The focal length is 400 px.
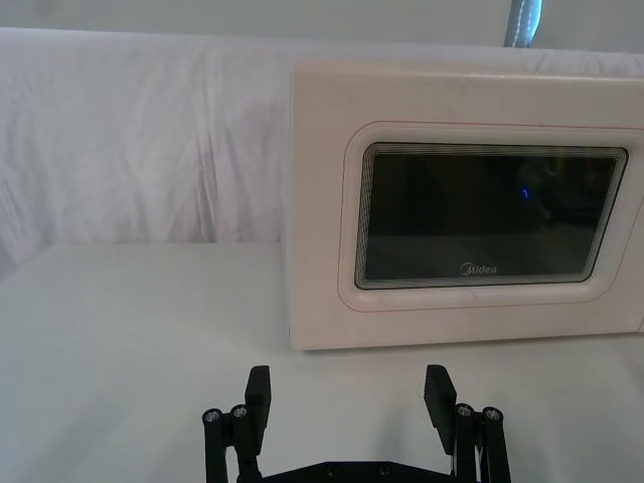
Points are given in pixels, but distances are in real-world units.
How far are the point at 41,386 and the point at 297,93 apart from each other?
321 millimetres

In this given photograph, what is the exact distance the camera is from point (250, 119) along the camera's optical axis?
0.624 metres

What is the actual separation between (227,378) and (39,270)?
1.151ft

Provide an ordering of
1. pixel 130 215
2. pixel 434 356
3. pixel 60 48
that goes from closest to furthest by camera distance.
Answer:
pixel 434 356
pixel 60 48
pixel 130 215

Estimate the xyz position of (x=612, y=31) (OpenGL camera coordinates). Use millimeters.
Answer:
(643, 472, -885)

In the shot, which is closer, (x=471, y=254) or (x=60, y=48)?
(x=471, y=254)

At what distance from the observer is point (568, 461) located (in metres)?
0.279

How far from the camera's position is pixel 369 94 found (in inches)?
10.94

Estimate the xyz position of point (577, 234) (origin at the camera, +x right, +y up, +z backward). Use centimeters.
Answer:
(23.0, 0.7, -36.0)

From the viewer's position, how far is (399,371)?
0.362 meters

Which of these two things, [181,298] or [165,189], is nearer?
[181,298]

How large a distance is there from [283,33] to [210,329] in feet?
2.175

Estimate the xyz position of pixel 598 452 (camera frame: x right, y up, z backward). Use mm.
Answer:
(198, -153, -287)

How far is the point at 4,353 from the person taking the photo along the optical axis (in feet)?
1.214

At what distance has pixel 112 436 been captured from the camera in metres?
0.291

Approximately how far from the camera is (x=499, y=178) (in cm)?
32.6

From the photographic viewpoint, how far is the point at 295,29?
2.699 feet

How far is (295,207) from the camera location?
302mm

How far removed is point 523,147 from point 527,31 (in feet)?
2.361

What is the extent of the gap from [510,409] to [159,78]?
24.11 inches

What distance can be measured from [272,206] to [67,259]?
1.014 feet

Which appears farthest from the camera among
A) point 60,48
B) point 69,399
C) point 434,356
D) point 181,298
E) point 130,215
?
point 130,215

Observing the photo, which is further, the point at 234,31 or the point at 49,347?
the point at 234,31
